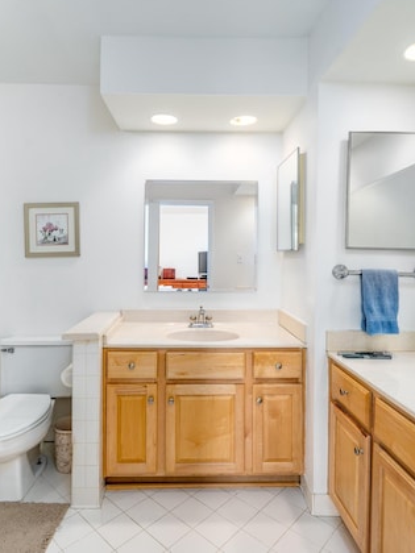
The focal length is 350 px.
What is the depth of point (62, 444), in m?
2.148
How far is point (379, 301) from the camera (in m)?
1.713
